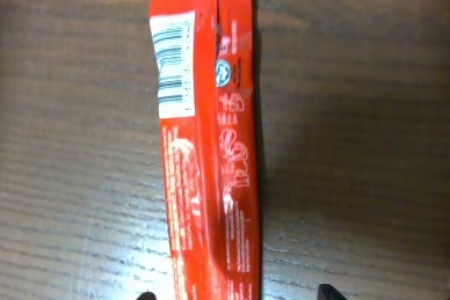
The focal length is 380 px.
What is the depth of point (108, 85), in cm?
13.2
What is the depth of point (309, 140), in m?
0.122
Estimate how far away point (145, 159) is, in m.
0.132
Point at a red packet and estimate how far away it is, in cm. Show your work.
Position in the image: (200, 16)
Edge pixels: (164, 190), (256, 187)
Size in the image = √((256 - 164)² + (190 - 187)²) = 92 px
True size ≈ 3.0 cm
Depth = focal length × true size / size in the image = 380 × 3.0 / 92 = 12.4 cm
